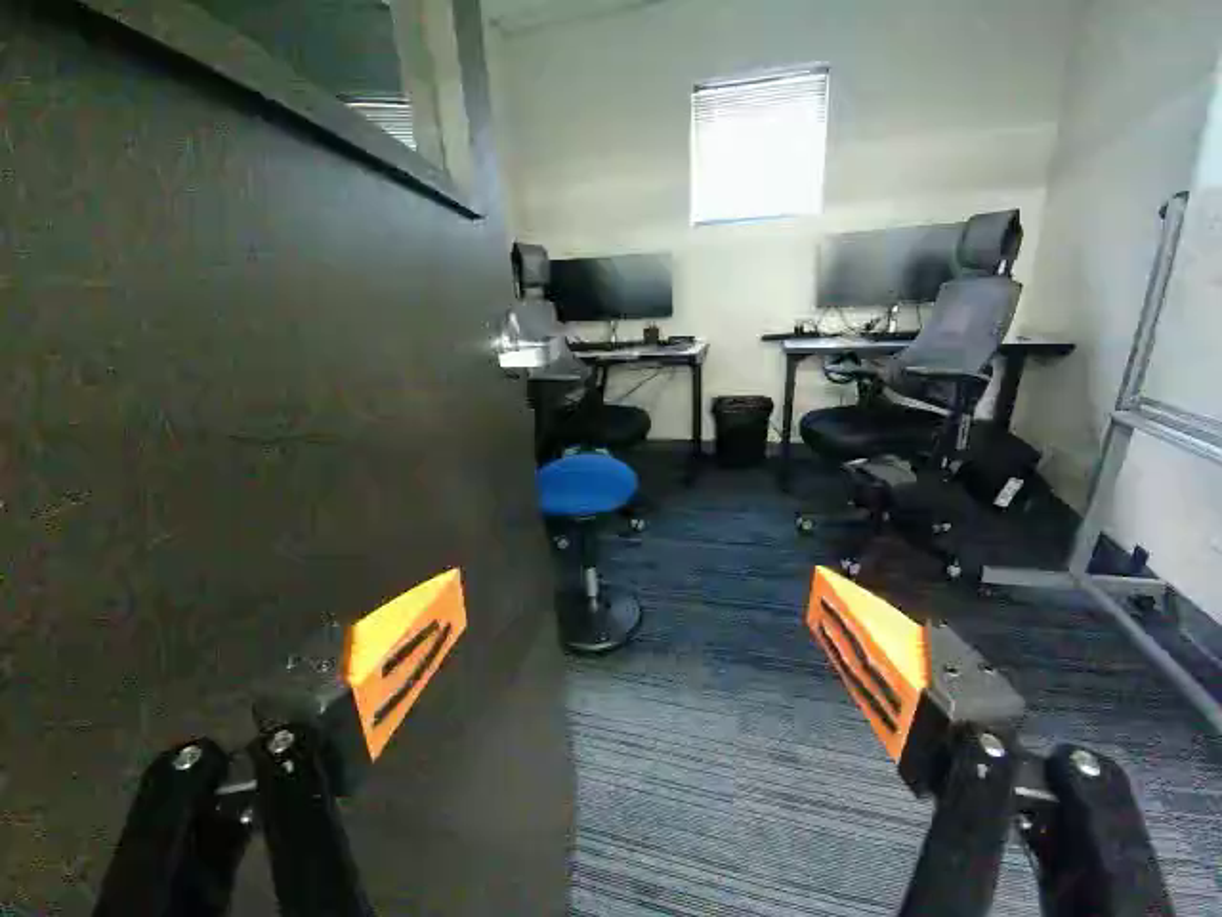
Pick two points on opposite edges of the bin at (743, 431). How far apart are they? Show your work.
True size ≈ 31.1 cm
Edge pixels: (715, 431), (766, 431)
Apparent size = 766 − 715 = 51 px
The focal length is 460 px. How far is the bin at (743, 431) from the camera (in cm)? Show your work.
Depth = focal length × true size / apparent size = 460 × 31.1 / 51 = 280.5 cm
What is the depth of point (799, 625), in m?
1.49
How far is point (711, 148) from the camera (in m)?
2.52
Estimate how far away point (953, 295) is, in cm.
169.0
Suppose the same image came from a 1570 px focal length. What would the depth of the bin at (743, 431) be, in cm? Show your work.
Depth = focal length × true size / apparent size = 1570 × 31.1 / 51 = 957.4 cm
